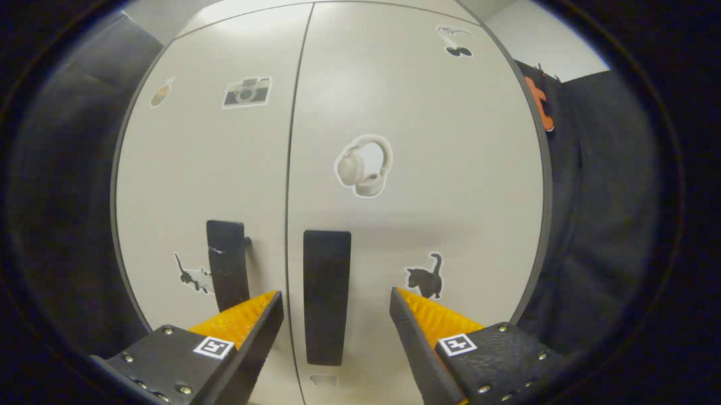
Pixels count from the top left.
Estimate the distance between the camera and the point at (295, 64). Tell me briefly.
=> It's about 0.155 m away.
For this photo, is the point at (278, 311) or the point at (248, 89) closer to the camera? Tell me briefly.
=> It's the point at (278, 311).
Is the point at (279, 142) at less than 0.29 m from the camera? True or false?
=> True
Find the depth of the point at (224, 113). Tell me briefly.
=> Approximately 0.154 m.
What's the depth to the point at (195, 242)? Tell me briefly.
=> About 0.156 m.
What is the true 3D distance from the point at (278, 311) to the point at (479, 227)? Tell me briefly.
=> My estimate is 0.174 m.
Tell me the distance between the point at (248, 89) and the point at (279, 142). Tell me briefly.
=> Around 0.076 m.
